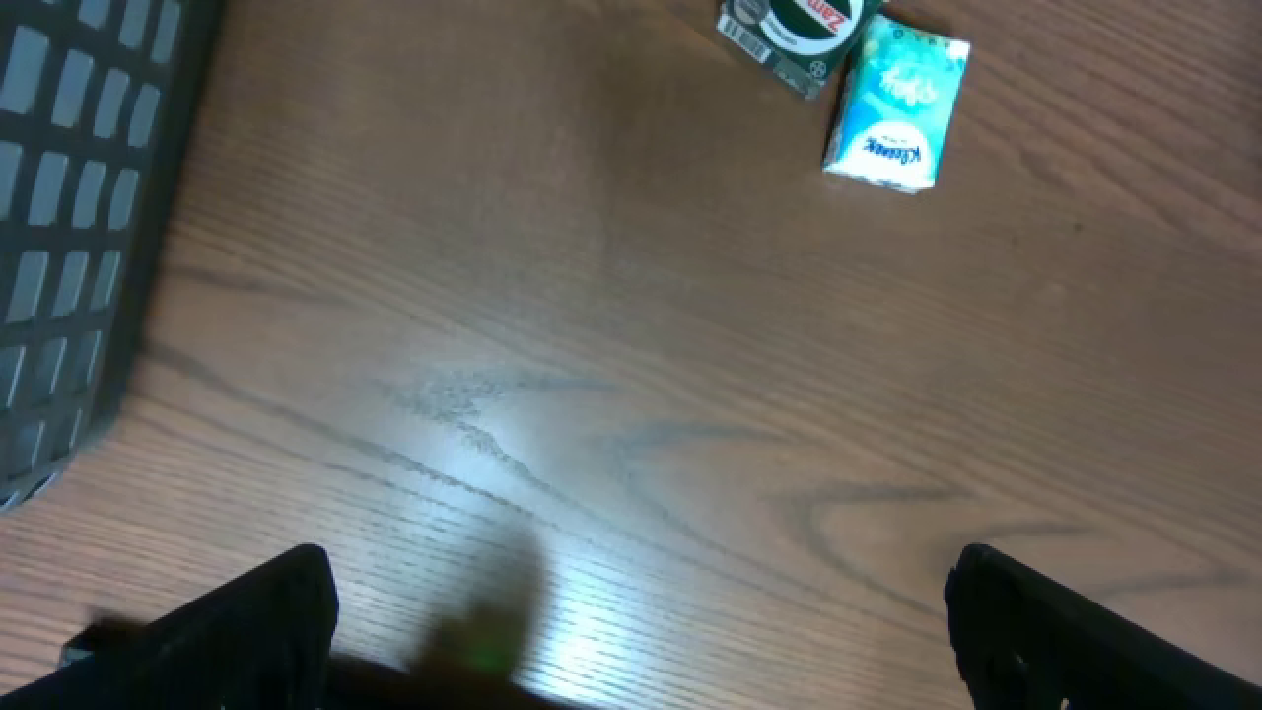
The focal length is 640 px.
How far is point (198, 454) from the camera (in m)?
0.332
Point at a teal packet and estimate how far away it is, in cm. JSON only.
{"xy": [904, 81], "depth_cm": 31.3}
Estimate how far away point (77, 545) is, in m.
0.331
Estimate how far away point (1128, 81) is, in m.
0.359
